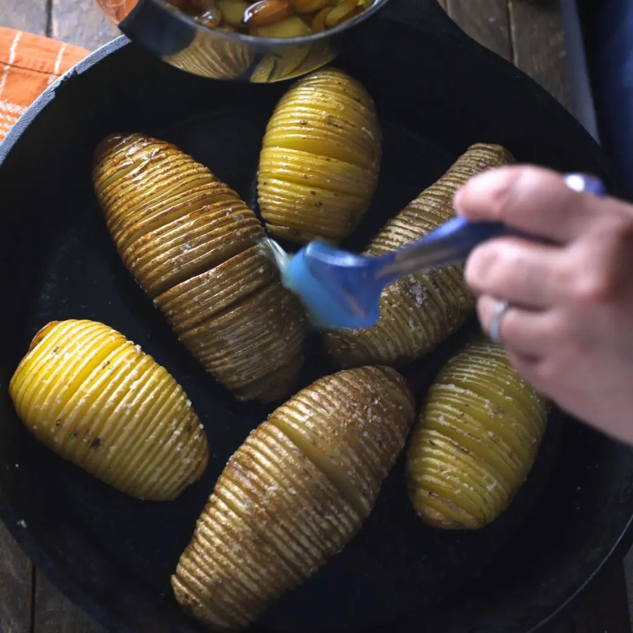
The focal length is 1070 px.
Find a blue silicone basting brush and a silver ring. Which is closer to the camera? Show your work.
Blue silicone basting brush: at (366, 278), depth ≈ 45.2 cm
Silver ring: at (498, 320), depth ≈ 38.1 cm
Depths: 38.1 < 45.2
Answer: silver ring
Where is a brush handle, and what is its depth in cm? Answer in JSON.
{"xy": [463, 238], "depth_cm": 39.4}
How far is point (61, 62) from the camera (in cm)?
66.6
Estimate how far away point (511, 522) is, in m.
0.593
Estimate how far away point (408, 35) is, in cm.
60.0
